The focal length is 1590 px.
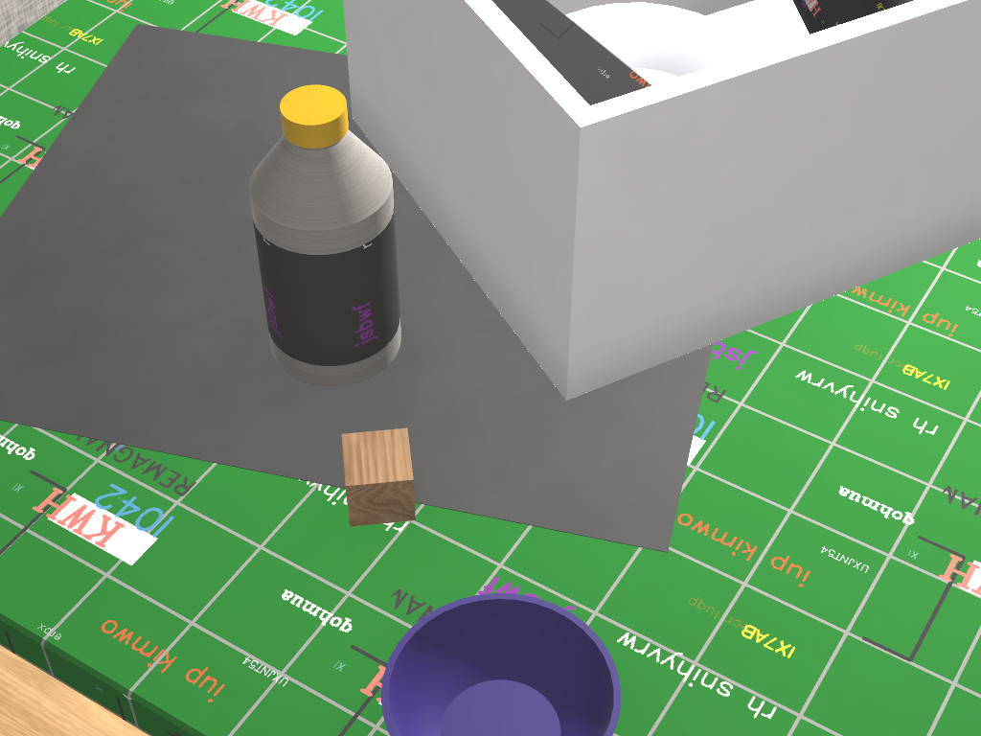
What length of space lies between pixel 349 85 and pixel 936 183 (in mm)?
360

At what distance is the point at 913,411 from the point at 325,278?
0.297 metres

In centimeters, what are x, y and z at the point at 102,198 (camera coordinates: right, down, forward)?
(-22.0, -9.6, 90.2)

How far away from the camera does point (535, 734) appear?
660mm

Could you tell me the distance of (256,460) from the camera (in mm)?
767

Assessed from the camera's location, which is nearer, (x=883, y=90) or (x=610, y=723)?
(x=610, y=723)

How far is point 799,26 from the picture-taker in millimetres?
1015

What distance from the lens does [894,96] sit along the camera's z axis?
2.492 ft

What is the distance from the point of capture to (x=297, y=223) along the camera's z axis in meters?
0.726

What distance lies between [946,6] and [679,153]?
0.479 ft

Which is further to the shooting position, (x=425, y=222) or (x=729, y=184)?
(x=425, y=222)

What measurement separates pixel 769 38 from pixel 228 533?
491 millimetres

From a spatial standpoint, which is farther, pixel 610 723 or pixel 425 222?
pixel 425 222

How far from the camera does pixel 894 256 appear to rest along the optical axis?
85.0cm

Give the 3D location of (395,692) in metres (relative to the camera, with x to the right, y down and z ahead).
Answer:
(-0.039, 0.132, 0.647)

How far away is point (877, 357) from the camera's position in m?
0.816

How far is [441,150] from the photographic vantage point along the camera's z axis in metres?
0.835
